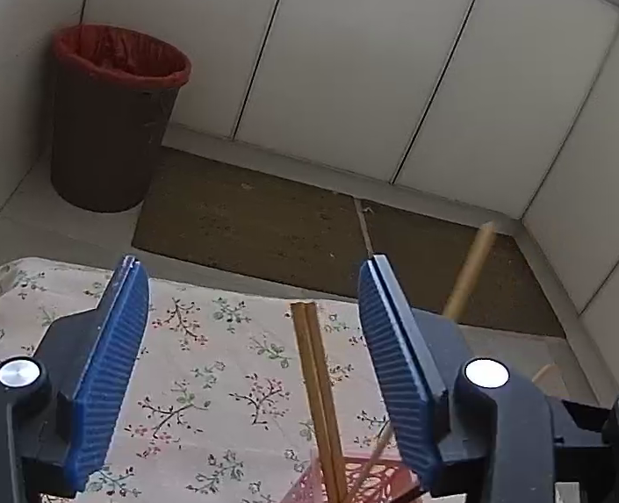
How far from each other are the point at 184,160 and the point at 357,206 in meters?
0.43

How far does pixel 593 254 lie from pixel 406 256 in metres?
0.44

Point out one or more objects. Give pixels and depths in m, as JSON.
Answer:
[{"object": "counter", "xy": [188, 408], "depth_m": 0.446}]

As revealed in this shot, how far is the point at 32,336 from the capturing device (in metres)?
0.44

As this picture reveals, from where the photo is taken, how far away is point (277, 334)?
539 millimetres

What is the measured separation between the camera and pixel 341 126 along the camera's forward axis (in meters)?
1.21

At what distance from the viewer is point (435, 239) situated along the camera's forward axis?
1346 millimetres

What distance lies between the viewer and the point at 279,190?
49.90 inches

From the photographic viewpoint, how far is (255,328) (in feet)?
1.76

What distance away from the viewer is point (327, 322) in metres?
0.57

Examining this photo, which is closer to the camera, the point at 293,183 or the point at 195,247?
the point at 195,247

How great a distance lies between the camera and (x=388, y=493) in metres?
0.36

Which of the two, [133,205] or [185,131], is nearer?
[133,205]

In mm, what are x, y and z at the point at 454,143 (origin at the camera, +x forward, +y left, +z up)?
(1256, -352, 249)

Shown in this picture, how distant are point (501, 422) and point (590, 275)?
1.20 meters

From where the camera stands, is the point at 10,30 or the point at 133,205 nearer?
the point at 10,30

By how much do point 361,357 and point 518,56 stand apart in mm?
890

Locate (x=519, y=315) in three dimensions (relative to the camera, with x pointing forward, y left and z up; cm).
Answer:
(120.7, -49.1, -16.6)
